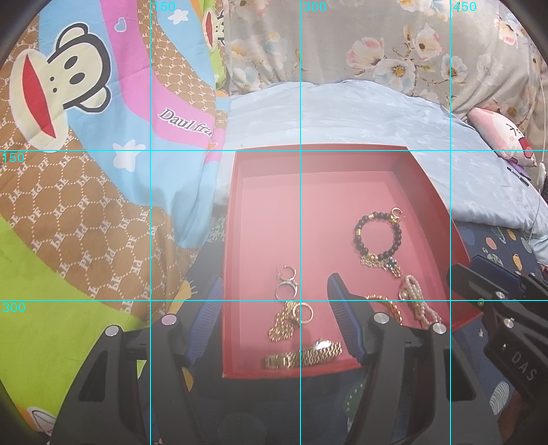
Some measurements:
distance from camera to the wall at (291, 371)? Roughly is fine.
Looks like 0.12 m.
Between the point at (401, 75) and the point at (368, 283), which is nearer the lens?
Closer: the point at (368, 283)
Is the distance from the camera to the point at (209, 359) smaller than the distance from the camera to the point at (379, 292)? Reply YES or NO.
YES.
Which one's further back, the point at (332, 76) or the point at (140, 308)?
Farther: the point at (332, 76)
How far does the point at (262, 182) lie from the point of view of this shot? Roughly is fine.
About 0.28 m from the camera.
